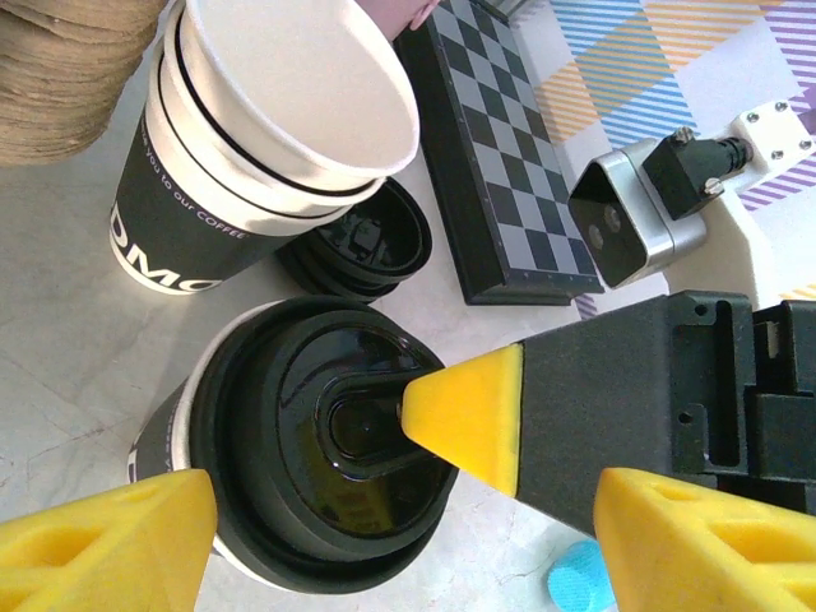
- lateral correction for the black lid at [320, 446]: Left
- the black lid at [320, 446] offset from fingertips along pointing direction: 0.039 m
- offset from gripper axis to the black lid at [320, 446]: Left by 0.023 m; down by 0.022 m
